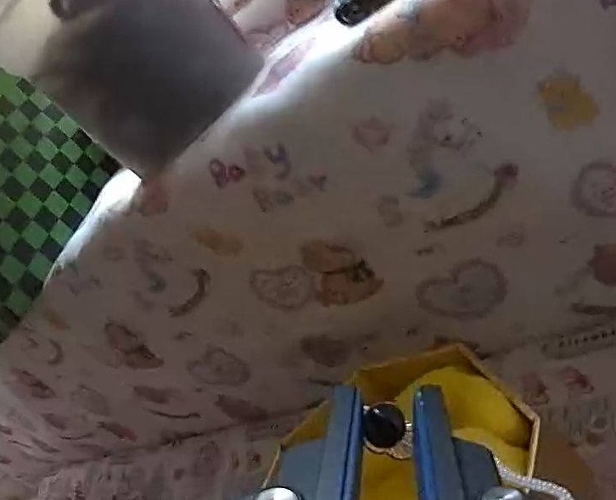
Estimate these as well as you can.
If I drew a straight line from the spot at <455, 166> to the spot at <520, 426>, how long would it be? Give it in centimetres. 7.7 cm
How far from the camera would you say the spot at <455, 480> is? Give it in centimetres. 7.7 cm
distance from camera to the spot at <610, 499>? Give it in centimetres. 13.3 cm
Need depth of the spot at <523, 43> from the camera. Give it in centimetres. 12.0 cm
